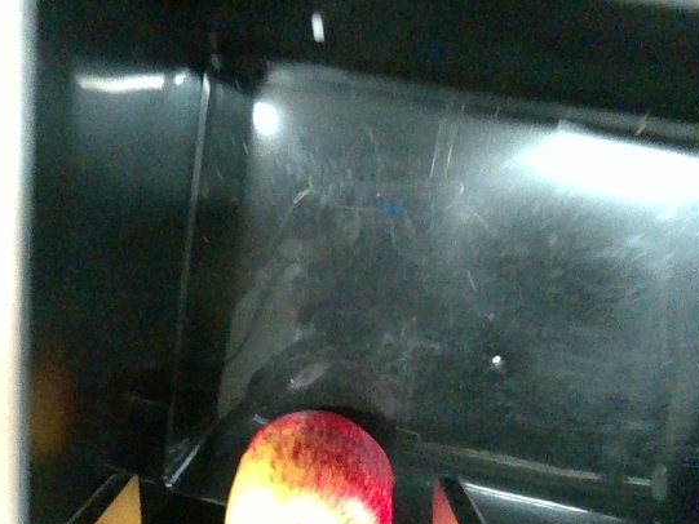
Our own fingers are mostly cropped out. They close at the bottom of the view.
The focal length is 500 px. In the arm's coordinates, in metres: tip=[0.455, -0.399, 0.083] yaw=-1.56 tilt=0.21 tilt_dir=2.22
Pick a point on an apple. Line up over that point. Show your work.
Apple: at (309, 500)
Going straight down, the gripper lands at: (307, 453)
Offset right in the picture ≈ 0.003 m
Offset up in the picture ≈ -0.013 m
Picture right, in the arm's axes = (cos(yaw), sin(yaw)) = (cos(-1.56), sin(-1.56)) = (0.011, -1.000)
Picture up, in the arm's axes = (-sin(yaw), cos(yaw)) = (1.000, 0.011)
Move = offset right · picture right + offset up · picture up = 0.003 · (0.011, -1.000) + (-0.013) · (1.000, 0.011) = (-0.013, -0.003) m
Goal = tip + move = (0.455, -0.399) + (-0.013, -0.003) = (0.442, -0.402) m
Distance to move = √((-0.013)² + (-0.003)²) = 0.013 m
Already lined up (within 0.02 m)? 0.013 < 0.02, so yes
